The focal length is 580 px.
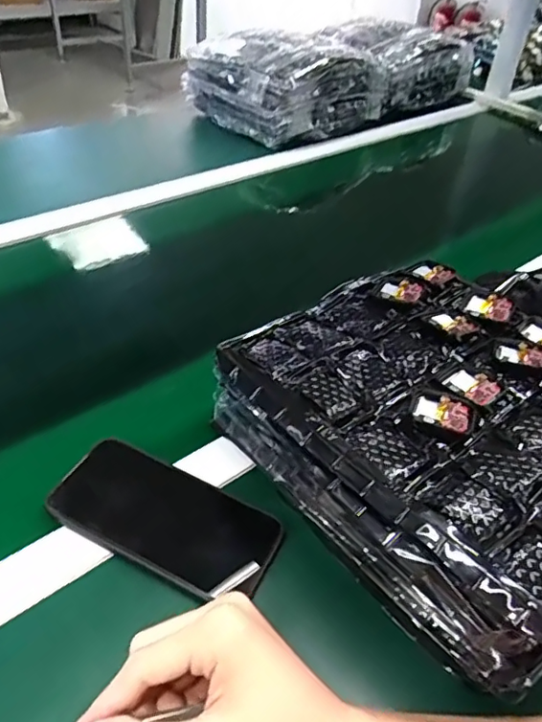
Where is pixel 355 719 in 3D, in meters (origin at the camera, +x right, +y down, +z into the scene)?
(0.042, 0.178, 0.285)

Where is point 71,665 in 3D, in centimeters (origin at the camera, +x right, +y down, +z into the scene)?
(-19.2, 29.2, 55.4)

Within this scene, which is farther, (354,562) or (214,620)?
(354,562)

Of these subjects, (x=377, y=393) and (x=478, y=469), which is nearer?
(x=478, y=469)

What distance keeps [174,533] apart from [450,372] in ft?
0.773

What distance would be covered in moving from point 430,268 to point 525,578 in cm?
31.0

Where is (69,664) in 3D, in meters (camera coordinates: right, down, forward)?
(-0.194, 0.291, 0.553)

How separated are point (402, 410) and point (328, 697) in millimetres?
181

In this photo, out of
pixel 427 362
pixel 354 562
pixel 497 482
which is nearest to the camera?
pixel 497 482

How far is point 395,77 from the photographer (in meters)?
1.165

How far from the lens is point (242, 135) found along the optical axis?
1074 mm

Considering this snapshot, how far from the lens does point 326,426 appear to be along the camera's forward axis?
1.218 ft

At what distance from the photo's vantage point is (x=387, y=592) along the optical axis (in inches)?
14.97

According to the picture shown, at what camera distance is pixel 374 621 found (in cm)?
40.7

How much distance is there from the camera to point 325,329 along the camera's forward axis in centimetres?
46.5

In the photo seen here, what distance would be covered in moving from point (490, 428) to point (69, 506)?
297 millimetres

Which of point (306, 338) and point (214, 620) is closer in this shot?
point (214, 620)

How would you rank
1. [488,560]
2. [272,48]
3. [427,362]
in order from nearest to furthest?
[488,560], [427,362], [272,48]

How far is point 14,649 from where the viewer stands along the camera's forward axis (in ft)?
1.770

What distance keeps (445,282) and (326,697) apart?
0.369 m

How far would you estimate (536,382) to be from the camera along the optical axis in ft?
1.407

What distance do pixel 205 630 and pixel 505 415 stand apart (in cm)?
24.8

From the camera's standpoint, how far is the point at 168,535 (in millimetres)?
403
